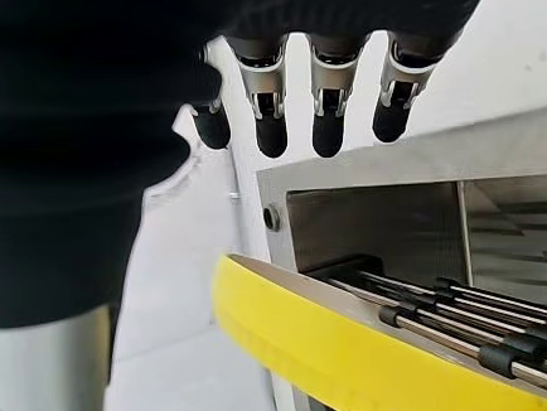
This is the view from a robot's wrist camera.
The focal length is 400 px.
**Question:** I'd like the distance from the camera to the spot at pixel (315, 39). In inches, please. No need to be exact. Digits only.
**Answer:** 5

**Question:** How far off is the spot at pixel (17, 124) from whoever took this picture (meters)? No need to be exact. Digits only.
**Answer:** 0.05

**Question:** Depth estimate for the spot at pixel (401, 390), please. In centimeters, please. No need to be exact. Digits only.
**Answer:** 14

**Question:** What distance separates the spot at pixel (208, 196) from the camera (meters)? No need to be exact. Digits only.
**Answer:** 0.47

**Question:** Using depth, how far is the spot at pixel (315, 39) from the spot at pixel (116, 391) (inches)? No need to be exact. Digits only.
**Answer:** 18

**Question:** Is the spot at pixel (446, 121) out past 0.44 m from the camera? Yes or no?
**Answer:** no

